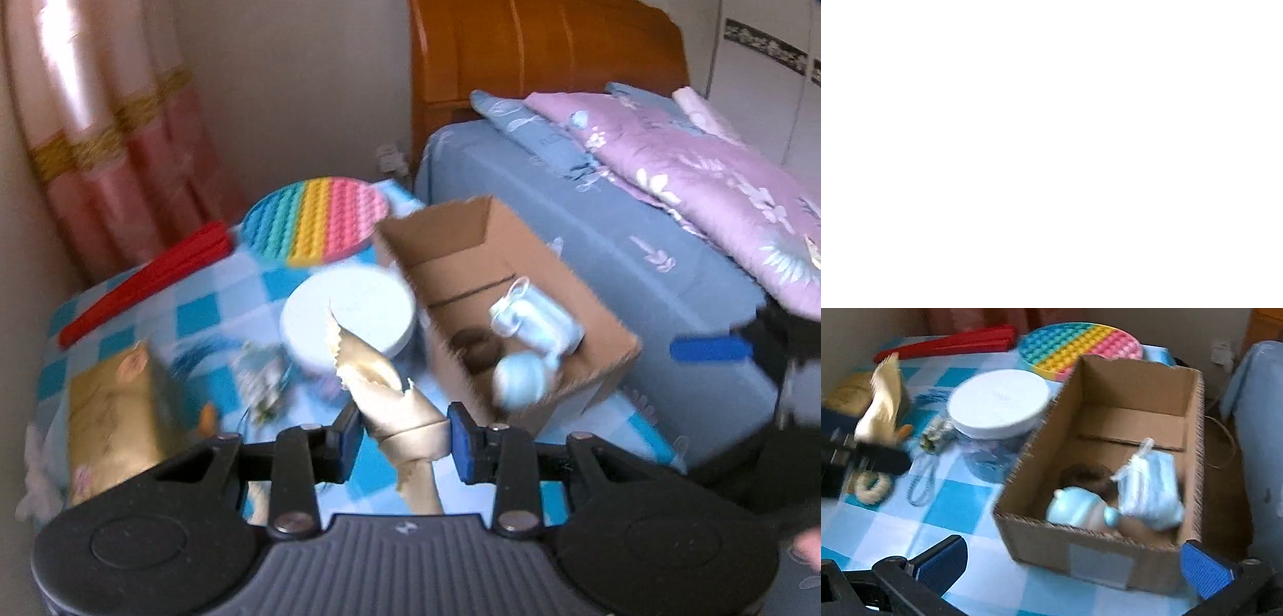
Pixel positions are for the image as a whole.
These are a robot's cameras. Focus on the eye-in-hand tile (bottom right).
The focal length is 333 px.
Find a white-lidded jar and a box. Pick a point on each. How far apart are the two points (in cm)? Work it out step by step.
White-lidded jar: at (997, 406), depth ≈ 29.3 cm
Box: at (1096, 553), depth ≈ 21.0 cm
Gap in the image plane ≈ 13.8 cm
Depth gap = 29.3 - 21.0 = 8.3 cm
Straight-line distance = √(gap in the image plane² + depth gap²) = √(13.8² + 8.3²) = 16.1 cm
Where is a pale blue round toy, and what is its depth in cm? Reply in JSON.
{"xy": [1078, 512], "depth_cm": 23.0}
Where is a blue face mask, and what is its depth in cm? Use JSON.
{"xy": [1150, 492], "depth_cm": 25.0}
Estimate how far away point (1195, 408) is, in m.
0.312
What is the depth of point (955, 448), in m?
0.358
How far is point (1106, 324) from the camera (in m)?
1.188
